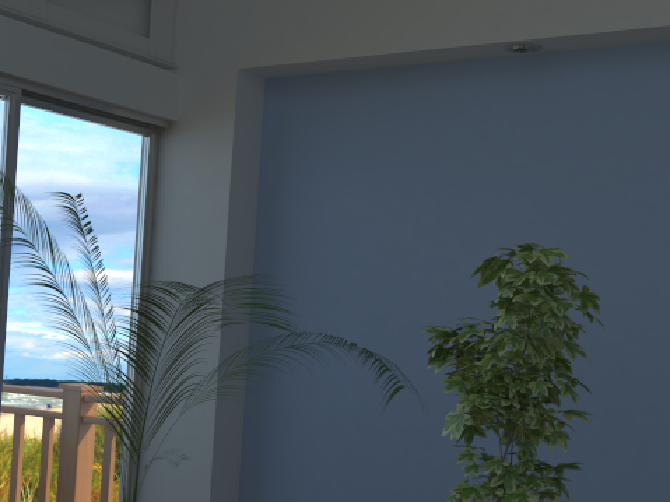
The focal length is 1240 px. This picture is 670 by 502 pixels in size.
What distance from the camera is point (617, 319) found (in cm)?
444

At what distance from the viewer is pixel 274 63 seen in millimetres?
5071

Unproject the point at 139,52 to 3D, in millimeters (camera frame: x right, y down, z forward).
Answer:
(-816, -826, 5168)

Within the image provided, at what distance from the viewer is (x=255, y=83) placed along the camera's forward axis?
5278 mm

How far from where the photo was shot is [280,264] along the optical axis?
5206 mm

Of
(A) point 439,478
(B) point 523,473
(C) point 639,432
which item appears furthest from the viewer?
(A) point 439,478

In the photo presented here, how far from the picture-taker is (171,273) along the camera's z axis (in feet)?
17.2

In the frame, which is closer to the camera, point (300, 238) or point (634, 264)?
point (634, 264)

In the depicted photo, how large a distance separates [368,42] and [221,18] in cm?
74

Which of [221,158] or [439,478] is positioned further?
[221,158]

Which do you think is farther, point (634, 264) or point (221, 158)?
point (221, 158)

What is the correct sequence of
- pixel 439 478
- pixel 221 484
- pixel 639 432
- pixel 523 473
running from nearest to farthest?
pixel 523 473
pixel 639 432
pixel 439 478
pixel 221 484

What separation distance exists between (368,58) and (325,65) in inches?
8.9

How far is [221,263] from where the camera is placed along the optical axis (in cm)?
512

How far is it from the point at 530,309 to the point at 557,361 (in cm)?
17

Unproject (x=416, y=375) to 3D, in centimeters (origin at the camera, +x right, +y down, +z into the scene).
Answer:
(31, 48, 483)

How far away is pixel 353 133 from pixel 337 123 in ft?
0.29

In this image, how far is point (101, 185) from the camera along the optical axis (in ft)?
16.7

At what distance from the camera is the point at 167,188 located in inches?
209

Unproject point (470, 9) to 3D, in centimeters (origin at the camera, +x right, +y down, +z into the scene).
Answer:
(48, -87, 464)

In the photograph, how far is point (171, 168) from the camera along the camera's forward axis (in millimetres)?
5309

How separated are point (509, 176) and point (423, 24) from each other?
0.65m

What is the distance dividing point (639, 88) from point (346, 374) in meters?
1.54
